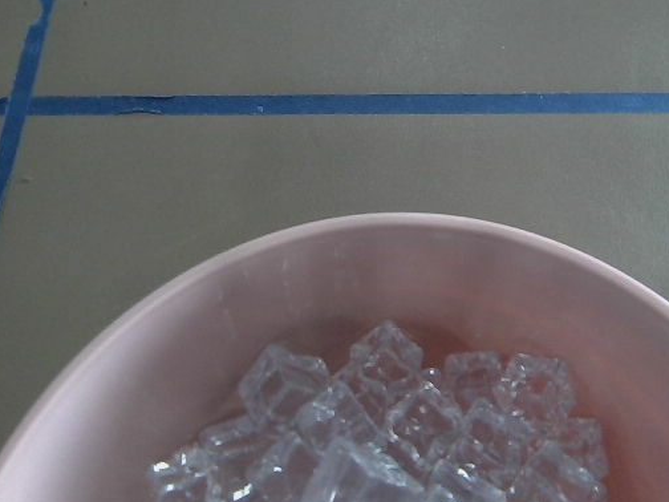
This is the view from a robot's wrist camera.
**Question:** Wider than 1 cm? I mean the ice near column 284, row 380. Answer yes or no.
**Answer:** Yes

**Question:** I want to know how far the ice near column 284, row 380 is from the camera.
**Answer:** About 20.0 cm

